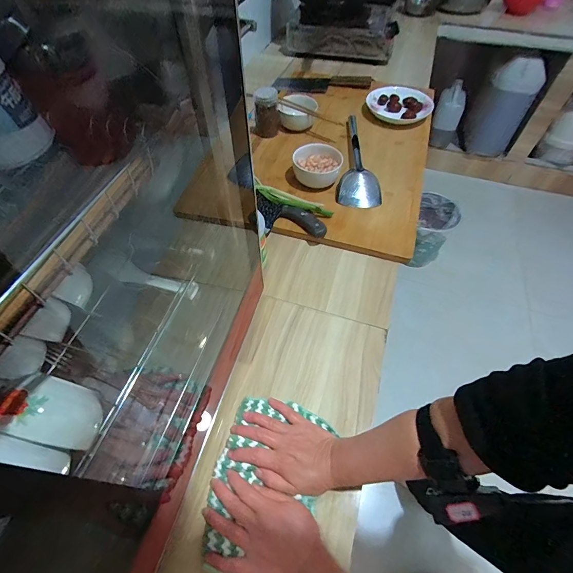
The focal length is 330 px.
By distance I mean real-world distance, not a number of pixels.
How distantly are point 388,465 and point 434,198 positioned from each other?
4.081ft

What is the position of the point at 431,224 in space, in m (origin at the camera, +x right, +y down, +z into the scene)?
(0.626, -0.268, 1.411)

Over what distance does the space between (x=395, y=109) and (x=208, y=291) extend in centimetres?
75.2

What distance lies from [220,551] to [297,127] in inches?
33.59

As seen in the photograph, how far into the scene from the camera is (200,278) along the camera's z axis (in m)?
0.54

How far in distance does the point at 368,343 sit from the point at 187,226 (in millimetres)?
353

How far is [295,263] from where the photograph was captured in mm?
627

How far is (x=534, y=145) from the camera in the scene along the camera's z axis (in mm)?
1609

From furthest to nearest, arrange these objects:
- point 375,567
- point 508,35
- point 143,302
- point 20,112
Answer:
point 508,35 > point 375,567 > point 143,302 > point 20,112

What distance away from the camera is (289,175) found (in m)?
0.73

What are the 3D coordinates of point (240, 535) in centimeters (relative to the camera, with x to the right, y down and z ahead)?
(-5.4, 28.8, 37.6)

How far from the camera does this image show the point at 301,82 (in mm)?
1005

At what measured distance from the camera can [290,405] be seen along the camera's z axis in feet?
1.54

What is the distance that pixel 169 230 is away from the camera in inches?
20.92

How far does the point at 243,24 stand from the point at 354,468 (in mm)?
946

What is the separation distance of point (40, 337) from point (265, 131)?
0.68 meters

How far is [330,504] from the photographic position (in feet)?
1.35

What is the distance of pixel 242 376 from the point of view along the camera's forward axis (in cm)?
50.5

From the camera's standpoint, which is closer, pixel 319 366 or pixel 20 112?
pixel 20 112

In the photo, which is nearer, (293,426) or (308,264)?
(293,426)

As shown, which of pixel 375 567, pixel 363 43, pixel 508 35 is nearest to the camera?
pixel 375 567

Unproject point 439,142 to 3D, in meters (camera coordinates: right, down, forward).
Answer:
(0.790, -0.745, 1.685)

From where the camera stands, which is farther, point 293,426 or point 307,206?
point 307,206
